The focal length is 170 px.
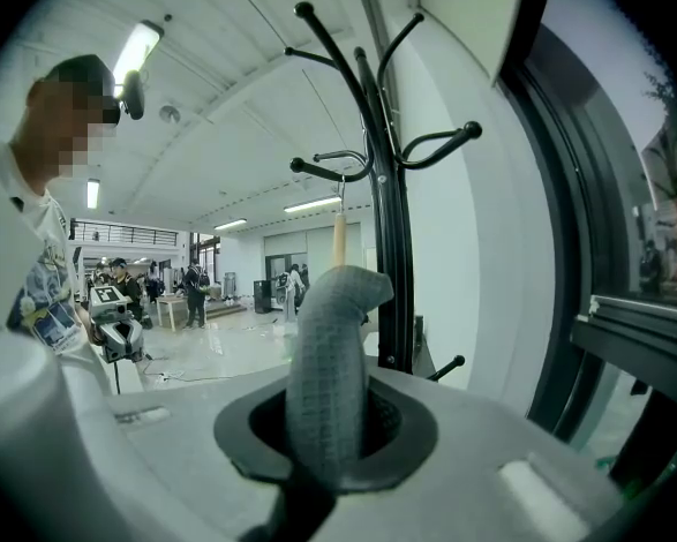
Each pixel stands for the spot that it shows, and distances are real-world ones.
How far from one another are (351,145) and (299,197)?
1.674m

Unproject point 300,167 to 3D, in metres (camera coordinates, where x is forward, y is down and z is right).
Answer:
(0.211, -0.140, -0.051)

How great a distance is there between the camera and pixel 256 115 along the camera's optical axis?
1362mm

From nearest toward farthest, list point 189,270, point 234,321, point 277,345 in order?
point 277,345
point 189,270
point 234,321

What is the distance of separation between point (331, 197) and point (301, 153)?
3.719 feet

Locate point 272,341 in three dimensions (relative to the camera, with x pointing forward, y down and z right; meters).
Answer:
(2.802, 1.250, -1.146)

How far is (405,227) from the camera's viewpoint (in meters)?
0.223

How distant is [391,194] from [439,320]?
2.373 ft

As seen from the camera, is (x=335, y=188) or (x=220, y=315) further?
(x=220, y=315)

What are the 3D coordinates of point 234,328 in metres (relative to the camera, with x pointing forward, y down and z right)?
(3.453, 1.300, -2.337)

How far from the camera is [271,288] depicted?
5127 mm

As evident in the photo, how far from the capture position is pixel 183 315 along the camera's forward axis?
3195mm

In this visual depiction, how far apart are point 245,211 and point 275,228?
121.8 cm

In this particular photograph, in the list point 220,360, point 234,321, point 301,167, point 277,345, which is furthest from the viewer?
point 234,321

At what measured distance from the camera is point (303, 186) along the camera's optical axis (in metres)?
2.987

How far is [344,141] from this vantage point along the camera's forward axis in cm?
198.5

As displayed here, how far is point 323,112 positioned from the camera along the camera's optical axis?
146.8 centimetres

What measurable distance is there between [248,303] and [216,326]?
1856 millimetres

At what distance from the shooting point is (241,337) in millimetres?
2932

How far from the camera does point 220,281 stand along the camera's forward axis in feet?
17.892

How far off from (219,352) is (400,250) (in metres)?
3.096

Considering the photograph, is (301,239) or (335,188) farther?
(301,239)

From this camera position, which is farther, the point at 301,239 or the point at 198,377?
the point at 301,239
